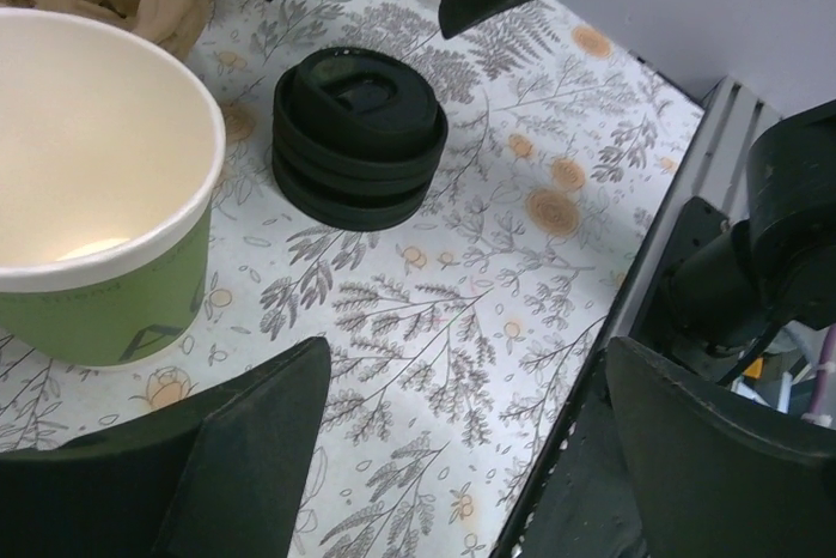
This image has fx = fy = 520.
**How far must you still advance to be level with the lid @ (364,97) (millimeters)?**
Roughly 154 millimeters.

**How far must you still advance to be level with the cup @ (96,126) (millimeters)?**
Roughly 71 millimeters.

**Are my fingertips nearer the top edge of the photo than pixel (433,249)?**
No.

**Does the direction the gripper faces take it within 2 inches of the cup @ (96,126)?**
no

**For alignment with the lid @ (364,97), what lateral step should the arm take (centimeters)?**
5.5 centimeters left or so.

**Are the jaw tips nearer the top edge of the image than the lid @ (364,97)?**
No.

